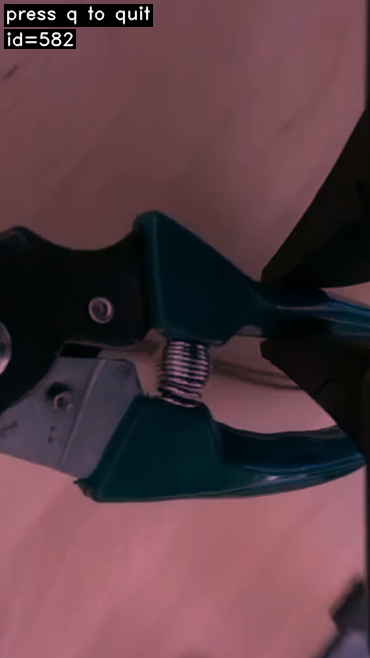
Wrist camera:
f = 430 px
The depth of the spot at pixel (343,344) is 6.6 cm.
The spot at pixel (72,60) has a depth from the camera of 9.2 cm.
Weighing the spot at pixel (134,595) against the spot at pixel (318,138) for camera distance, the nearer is the spot at pixel (318,138).
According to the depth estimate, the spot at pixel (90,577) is 13.8 cm from the camera.
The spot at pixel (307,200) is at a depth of 13.0 cm.
